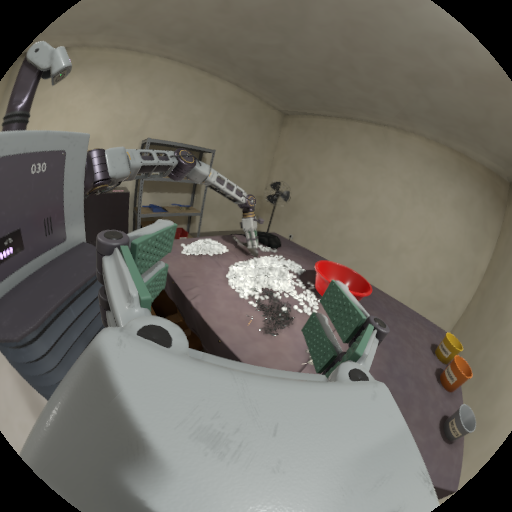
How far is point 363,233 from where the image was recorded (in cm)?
241.5

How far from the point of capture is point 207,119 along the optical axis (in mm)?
2097

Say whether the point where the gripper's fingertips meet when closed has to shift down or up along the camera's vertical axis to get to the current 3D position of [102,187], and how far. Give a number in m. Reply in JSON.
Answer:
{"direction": "up", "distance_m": 0.199}

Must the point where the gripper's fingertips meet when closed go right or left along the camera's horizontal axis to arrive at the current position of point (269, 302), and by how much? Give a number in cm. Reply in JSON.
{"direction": "right", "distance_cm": 5.5}

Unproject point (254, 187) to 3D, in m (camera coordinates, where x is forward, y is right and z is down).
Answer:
(3.370, -0.028, -1.294)

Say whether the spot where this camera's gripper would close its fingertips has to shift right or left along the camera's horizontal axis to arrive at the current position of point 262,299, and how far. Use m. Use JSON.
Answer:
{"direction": "right", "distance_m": 0.030}

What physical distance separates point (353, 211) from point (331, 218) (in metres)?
0.383

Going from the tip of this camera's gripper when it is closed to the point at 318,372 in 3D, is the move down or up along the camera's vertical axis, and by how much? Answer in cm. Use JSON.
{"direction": "down", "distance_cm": 5.5}

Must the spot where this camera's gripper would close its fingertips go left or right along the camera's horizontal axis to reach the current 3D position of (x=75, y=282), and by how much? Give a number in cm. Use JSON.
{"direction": "left", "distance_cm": 29.3}

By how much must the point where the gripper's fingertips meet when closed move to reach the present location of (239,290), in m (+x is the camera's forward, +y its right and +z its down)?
(0.543, -0.053, 0.105)

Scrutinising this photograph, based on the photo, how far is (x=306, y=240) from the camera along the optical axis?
3.112m

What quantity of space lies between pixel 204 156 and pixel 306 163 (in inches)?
66.68

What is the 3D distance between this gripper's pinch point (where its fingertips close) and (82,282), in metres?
0.299

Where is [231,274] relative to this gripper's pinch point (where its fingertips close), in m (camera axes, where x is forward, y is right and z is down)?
(0.620, -0.092, 0.055)

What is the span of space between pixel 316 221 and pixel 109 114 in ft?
10.933

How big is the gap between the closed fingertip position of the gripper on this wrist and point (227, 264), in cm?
71.7

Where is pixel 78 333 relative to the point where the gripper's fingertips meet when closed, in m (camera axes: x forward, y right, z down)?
(0.077, -0.310, 0.118)

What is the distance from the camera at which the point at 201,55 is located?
1203 millimetres

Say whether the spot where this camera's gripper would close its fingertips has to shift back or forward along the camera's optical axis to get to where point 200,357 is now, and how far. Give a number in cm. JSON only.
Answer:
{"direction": "back", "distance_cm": 8.9}

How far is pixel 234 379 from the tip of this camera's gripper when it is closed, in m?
0.097
